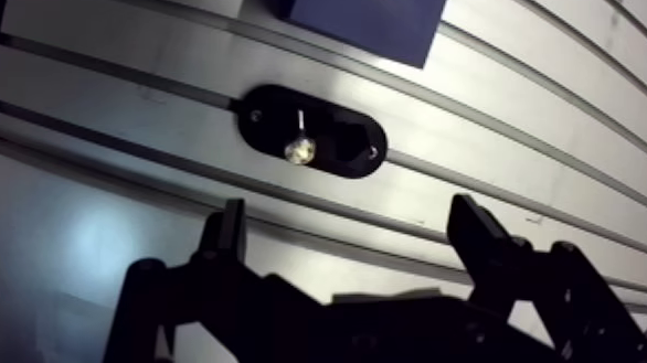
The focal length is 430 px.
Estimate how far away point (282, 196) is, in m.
0.305
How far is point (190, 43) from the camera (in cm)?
26.5
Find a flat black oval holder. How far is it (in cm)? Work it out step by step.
Location: (345, 130)
Opposite edges: (230, 105), (385, 157)
Apparent size = √((385 − 230)² + (157 − 105)²) = 163 px
True size ≈ 11.2 cm
Distance from the camera = focal length × true size / apparent size = 430 × 11.2 / 163 = 29.5 cm
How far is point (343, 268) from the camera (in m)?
0.313
